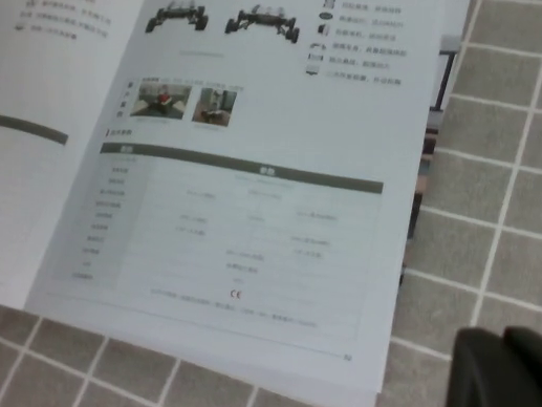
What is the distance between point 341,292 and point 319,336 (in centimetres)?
2.7

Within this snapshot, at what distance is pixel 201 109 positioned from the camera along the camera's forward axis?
39.4cm

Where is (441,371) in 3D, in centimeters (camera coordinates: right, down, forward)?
(8.8, 8.7, 33.5)

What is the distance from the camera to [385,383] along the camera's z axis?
337mm

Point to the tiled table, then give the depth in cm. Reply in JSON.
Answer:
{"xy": [530, 201], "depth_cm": 36.4}

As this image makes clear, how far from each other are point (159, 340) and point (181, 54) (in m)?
0.188

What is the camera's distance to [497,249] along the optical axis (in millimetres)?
356

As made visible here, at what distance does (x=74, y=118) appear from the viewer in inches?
16.53

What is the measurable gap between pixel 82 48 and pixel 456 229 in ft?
0.893

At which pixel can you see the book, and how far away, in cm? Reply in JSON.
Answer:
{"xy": [228, 179], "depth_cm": 37.6}

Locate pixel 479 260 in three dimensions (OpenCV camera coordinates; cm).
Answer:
(11.4, 3.1, 35.5)

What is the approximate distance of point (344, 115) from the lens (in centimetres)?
39.0

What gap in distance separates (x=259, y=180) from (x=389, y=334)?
0.114 meters

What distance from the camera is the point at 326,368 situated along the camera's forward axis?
13.13 inches

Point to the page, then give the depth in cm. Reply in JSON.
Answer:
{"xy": [247, 201], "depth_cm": 37.3}

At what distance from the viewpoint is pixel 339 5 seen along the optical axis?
425mm

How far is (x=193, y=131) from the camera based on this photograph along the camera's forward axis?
38.8 cm
